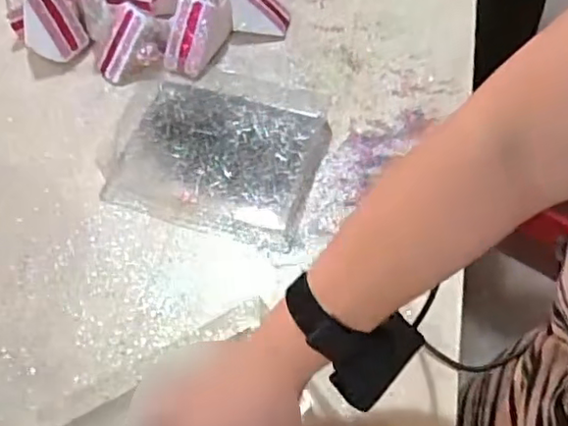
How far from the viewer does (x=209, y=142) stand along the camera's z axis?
675 mm

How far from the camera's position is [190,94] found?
716mm

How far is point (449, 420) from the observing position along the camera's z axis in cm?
52.8

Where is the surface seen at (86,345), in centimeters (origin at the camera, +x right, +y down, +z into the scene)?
(-18.1, 12.0, 55.1)

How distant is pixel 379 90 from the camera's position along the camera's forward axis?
2.423 ft

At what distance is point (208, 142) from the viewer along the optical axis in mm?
675

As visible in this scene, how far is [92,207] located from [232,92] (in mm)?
211

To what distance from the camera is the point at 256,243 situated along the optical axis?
24.36 inches

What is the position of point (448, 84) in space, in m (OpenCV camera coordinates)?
(0.190, -0.150, 0.738)

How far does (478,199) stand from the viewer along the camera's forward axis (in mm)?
368

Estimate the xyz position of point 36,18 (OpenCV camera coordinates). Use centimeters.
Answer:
(-29.1, -22.8, 70.1)

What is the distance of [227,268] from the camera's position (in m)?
0.605

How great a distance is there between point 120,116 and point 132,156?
0.068 m

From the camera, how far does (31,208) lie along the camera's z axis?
24.53 inches
